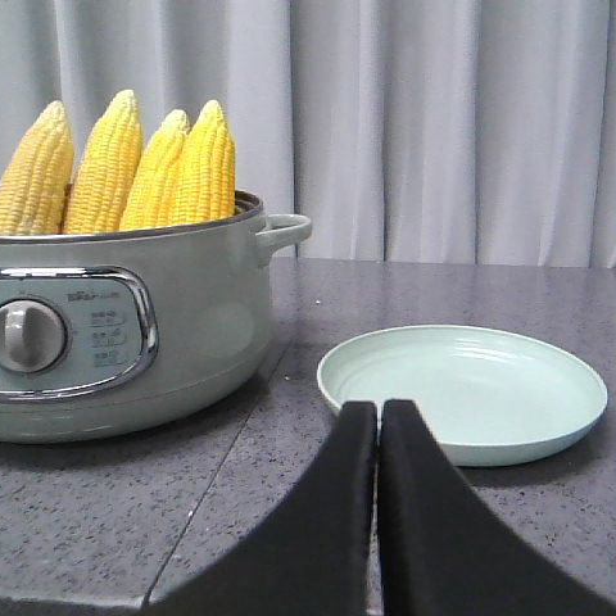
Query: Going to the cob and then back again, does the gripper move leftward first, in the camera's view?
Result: Yes
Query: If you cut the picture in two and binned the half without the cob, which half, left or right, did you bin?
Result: Right
